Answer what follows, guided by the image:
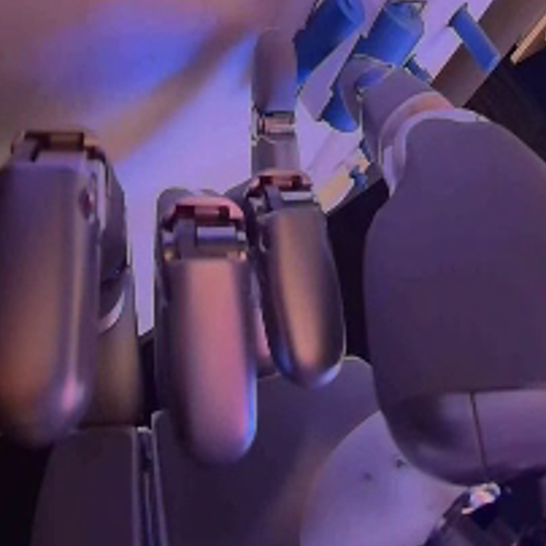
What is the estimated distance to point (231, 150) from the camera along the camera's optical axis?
7.18 inches

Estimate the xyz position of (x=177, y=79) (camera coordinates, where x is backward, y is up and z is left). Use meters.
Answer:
(-0.118, 0.052, 0.035)

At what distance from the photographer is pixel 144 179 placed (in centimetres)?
15.6

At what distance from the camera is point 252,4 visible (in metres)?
0.11

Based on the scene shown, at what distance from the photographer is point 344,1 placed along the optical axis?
103mm

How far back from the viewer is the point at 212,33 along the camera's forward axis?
11.0 centimetres

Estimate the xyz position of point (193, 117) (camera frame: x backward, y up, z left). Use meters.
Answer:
(-0.143, 0.050, 0.034)

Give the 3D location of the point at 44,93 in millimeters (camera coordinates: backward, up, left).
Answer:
(-89, 36, 67)

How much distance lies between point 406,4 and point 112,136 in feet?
0.41

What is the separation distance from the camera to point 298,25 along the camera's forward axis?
4.56 inches

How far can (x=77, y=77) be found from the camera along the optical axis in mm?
92

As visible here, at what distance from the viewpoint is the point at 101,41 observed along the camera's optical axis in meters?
0.09

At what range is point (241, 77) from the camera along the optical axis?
13.9cm
